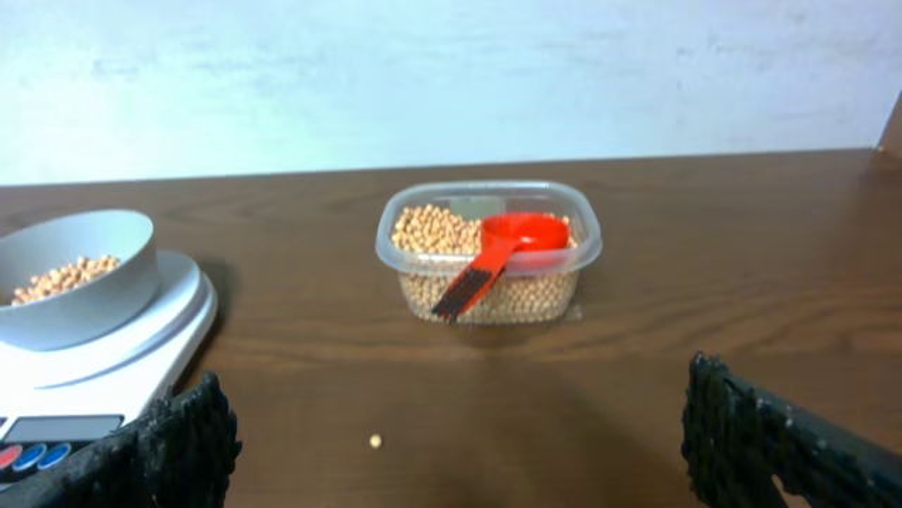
(1) Forward distance along the tool axis, fingertips to the bowl at (64, 319) in cm? Roughly is fine. Reply in plain English.
Solution: The bowl at (64, 319): 16 cm.
(2) Forward distance along the tool axis, fingertips to the orange scoop at (530, 225) in cm? Roughly is fine. Reply in plain English.
Solution: The orange scoop at (530, 225): 25 cm.
(3) What is the lateral distance, with direction, from the gripper tips to the bowl at (64, 319) in cm? Roughly is fine. Reply in plain English.
Solution: 23 cm left, roughly.
(4) Figure out whether the orange scoop at (530, 225) lies left or right of the hand. Reply in plain English.
Solution: Easy: right.
